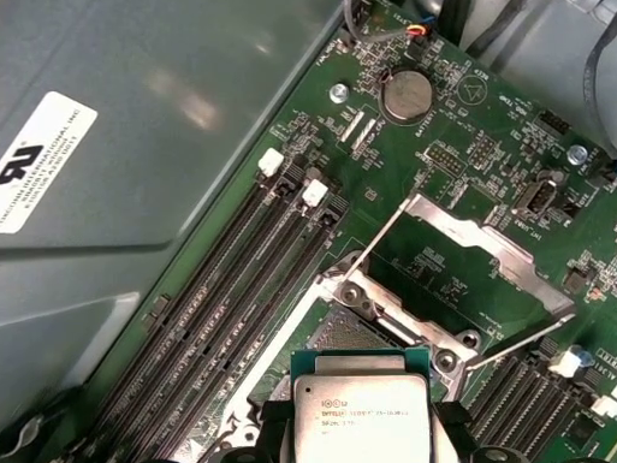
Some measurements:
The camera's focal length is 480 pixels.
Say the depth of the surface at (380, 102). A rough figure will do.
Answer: About 8 in from the camera.
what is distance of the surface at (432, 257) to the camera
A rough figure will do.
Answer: That's 8 in.
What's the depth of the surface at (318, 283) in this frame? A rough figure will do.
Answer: Estimated at 8 in.
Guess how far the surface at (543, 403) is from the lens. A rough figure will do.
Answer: Estimated at 7 in.
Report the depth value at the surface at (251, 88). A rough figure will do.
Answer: The camera is 7 in from the surface at (251, 88).
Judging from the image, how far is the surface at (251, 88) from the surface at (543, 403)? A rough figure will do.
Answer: 7 in or so.
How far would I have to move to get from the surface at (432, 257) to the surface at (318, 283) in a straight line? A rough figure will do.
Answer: It's about 2 in.
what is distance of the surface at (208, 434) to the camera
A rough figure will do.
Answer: It's about 8 in away.
